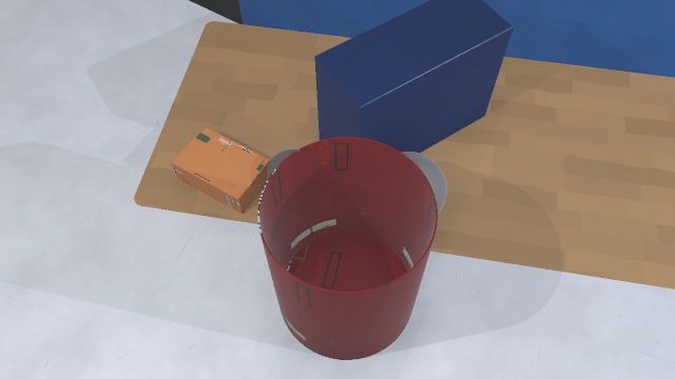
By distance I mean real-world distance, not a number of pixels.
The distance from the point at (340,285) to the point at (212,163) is 171 mm.
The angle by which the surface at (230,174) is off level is 0 deg.
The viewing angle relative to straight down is 32 deg.
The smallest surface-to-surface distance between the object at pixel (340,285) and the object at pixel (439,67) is 49 mm.
